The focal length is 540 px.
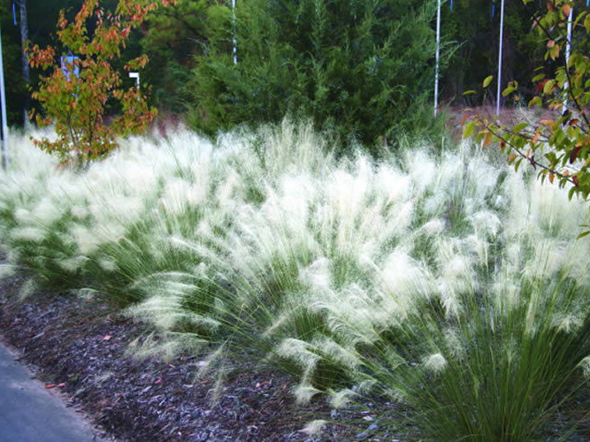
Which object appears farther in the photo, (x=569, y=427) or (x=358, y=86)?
(x=358, y=86)

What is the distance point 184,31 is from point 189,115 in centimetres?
1630

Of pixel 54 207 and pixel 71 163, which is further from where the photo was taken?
pixel 71 163

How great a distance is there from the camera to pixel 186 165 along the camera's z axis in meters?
5.36

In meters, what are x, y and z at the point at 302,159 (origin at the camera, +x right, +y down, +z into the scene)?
(0.07, -0.54, 4.72)

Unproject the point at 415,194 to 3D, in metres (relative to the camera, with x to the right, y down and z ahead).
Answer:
(0.87, -0.19, 3.90)

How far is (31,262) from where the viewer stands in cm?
433

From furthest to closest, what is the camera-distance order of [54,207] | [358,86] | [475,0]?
[475,0], [358,86], [54,207]

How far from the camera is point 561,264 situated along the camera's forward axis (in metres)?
2.11

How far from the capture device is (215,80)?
23.2 feet

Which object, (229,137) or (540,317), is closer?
(540,317)

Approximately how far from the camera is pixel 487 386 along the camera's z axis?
6.14 feet

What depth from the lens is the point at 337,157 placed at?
5266 millimetres

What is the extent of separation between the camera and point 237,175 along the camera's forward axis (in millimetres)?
4321

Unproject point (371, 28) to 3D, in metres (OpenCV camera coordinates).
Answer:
(0.77, -1.92, 5.39)

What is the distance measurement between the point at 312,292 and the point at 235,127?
3.75m

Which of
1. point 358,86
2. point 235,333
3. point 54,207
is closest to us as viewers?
point 235,333

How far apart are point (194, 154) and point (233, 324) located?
10.8 feet

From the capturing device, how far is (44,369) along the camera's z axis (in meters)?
3.26

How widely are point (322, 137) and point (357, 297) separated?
3.33 metres

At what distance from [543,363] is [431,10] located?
4443 millimetres

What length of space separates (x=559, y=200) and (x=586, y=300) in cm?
63

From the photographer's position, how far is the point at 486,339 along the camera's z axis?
2.01 m
